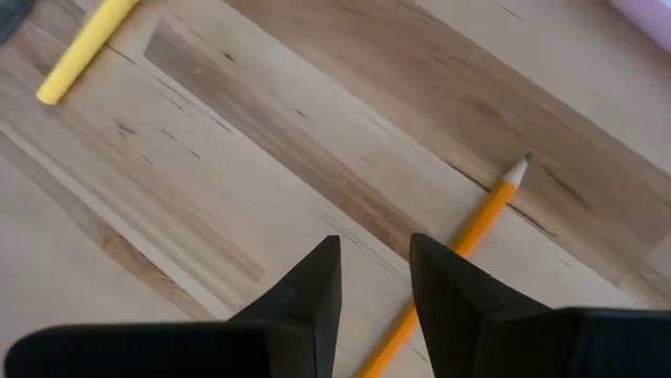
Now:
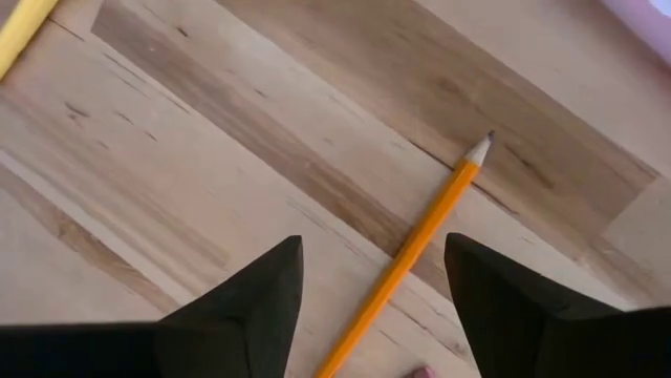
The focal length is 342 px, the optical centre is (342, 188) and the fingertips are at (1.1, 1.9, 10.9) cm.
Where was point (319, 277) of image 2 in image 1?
[356, 294]
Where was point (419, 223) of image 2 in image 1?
[456, 242]
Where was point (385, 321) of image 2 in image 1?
[417, 338]
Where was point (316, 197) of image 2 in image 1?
[352, 216]
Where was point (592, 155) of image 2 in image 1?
[634, 179]
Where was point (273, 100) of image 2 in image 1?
[312, 120]
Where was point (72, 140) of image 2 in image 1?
[120, 156]
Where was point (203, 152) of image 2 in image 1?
[244, 170]
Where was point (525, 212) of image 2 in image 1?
[563, 234]
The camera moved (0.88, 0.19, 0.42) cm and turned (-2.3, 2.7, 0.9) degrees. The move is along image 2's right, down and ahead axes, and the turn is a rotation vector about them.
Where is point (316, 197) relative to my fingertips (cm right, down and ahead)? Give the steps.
Same point in image 1: (352, 216)
Lens distortion: small
With the camera's turn undone = (352, 216) rotated by (2.3, -2.7, -0.9) degrees = (336, 202)
Disparity in x = 336 - 316 = 20 px
Pixels from centre = 336 - 342 = -6 px
Depth = (focal length × move right - pixels from centre × move ahead) / disparity = (342 × 0.88 - (-6) × 0.42) / 20 = (300.96 - (-2.52)) / 20 = 303.48 / 20 = 15.2 cm
Right of the camera = (x - centre x) × depth / focal length = (316 - 342) × 15.2 / 342 = -1.2 cm
Down from the camera = (y - centre y) × depth / focal length = (197 - 188) × 15.2 / 342 = 0.4 cm
Offset = (right, down, depth) - fingertips = (-1.2, 0.4, 15.2) - (1.1, 1.9, 10.9) = (-2.3, -1.5, 4.3) cm
Is that point where the fingertips would close? no
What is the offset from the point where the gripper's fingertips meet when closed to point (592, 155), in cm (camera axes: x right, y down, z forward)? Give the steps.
Same point in image 1: (634, 179)
Lens distortion: small
With the camera's turn undone = (634, 179) rotated by (2.3, -2.7, -0.9) degrees = (607, 162)
Disparity in x = 607 - 592 = 15 px
Pixels from centre = 607 - 342 = 265 px
Depth = (focal length × move right - pixels from centre × move ahead) / disparity = (342 × 0.88 - 265 × 0.42) / 15 = (300.96 - 111.3) / 15 = 189.66 / 15 = 12.6 cm
Right of the camera ≈ 9.4 cm
Down from the camera ≈ -1.2 cm
Offset = (right, down, depth) - fingertips = (9.4, -1.2, 12.6) - (1.1, 1.9, 10.9) = (8.3, -3.1, 1.7) cm
Is that point where the fingertips would close? no
